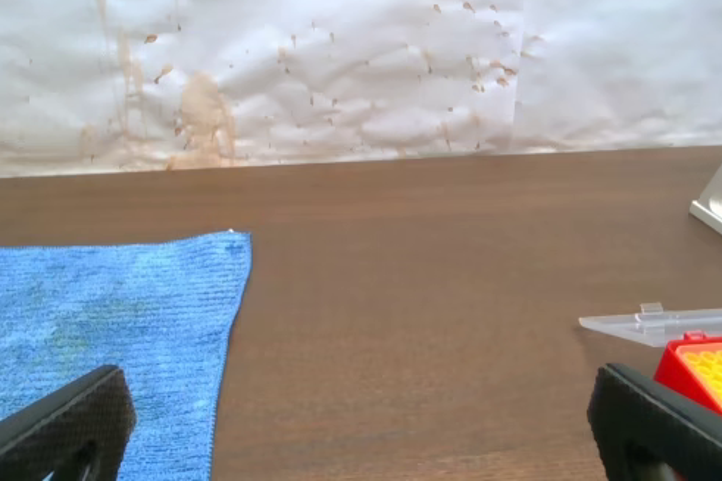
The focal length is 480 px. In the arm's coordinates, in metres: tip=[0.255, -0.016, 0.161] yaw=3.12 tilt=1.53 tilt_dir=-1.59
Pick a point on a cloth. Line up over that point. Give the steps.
Cloth: at (13, 316)
Going straight down, the gripper lands: below the picture
Offset right in the picture ≈ -0.273 m
Offset up in the picture ≈ 0.197 m
Picture right, in the arm's axes = (cos(yaw), sin(yaw)) = (cos(3.12), sin(3.12)) = (-1.000, 0.022)
Picture up, in the arm's axes = (-sin(yaw), cos(yaw)) = (-0.022, -1.000)
Move = offset right · picture right + offset up · picture up = -0.273 · (-1.000, 0.022) + 0.197 · (-0.022, -1.000) = (0.269, -0.203) m
Target = tip + move = (0.255, -0.016) + (0.269, -0.203) = (0.524, -0.219) m
Distance to move = √(0.269² + (-0.203)²) = 0.337 m
Lined up before moving (within 0.02 m)? 0.337 ≥ 0.02, so no
